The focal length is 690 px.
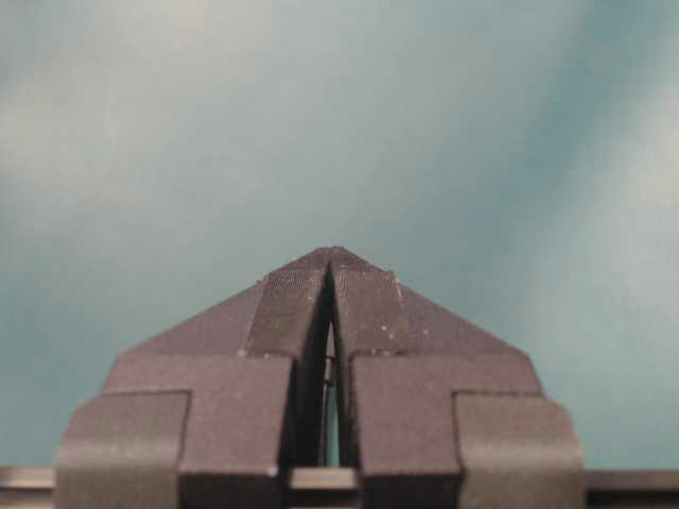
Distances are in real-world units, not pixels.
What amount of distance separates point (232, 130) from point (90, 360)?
0.366ft

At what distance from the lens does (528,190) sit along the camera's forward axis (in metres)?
0.27

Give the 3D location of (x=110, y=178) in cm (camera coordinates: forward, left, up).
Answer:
(27.5, 8.9, 3.4)

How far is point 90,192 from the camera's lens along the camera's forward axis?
271mm

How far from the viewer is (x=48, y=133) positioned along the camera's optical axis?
287 mm

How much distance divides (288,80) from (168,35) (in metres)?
0.06

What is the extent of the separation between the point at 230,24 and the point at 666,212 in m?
0.21

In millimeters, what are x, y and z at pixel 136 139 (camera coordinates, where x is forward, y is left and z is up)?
(286, 82, 52)

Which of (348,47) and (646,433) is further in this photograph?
(348,47)

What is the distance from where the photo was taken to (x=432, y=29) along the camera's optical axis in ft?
1.05

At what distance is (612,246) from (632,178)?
0.118ft

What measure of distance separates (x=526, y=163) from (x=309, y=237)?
95 millimetres

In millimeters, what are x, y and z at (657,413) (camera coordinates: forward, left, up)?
(230, -108, -50)

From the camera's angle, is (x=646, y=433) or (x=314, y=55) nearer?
(x=646, y=433)

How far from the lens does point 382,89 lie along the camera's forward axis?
30.3 cm

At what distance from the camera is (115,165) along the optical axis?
0.28 meters

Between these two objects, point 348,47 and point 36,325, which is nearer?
point 36,325

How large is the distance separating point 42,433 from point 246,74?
0.563 feet

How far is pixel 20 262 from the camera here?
0.25m

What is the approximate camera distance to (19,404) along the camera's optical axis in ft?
0.74

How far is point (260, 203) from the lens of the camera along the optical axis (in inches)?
10.60
